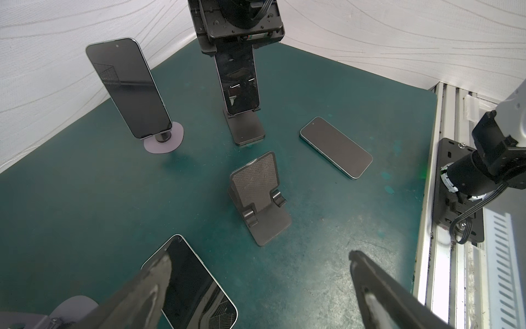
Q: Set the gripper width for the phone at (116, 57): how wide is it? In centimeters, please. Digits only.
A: 7.1
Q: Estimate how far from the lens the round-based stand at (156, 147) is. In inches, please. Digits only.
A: 15.5
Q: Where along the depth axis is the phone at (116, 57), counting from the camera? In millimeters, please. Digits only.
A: 279
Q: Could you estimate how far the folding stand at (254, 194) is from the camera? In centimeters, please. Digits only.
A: 26.6
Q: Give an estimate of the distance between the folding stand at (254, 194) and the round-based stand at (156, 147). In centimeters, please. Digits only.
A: 25.9
